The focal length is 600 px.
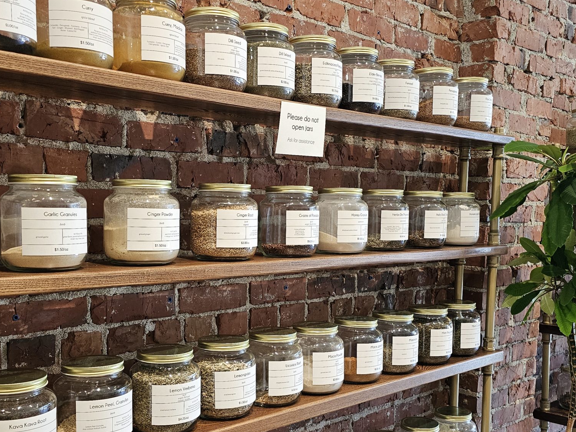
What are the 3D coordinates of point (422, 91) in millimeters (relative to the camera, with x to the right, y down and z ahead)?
(382, -352, 1776)

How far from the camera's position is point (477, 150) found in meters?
2.12

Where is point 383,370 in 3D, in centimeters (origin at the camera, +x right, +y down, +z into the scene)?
(27, 44, 170)

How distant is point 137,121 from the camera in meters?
1.39

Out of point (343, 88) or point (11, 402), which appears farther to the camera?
point (343, 88)

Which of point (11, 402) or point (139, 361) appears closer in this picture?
point (11, 402)

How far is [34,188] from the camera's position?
1019 millimetres

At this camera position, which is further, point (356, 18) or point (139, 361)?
point (356, 18)

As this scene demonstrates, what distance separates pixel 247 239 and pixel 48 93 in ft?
1.63

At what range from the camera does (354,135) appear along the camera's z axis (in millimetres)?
1866

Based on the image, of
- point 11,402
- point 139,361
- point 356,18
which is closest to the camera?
point 11,402

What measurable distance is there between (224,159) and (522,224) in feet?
4.16

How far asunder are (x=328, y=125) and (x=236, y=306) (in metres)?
0.55

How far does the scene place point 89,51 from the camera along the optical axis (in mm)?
1032

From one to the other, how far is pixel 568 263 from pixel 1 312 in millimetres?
1666

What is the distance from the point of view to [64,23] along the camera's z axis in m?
1.01

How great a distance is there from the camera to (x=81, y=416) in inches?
41.1

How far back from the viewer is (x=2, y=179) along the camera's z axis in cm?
118

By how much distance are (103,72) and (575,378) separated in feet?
6.09

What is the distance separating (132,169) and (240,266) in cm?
37

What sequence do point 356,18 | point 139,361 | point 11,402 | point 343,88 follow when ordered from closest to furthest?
1. point 11,402
2. point 139,361
3. point 343,88
4. point 356,18

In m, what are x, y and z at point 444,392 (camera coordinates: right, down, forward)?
(0.58, 0.66, 2.22)

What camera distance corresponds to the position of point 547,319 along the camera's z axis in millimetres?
2351
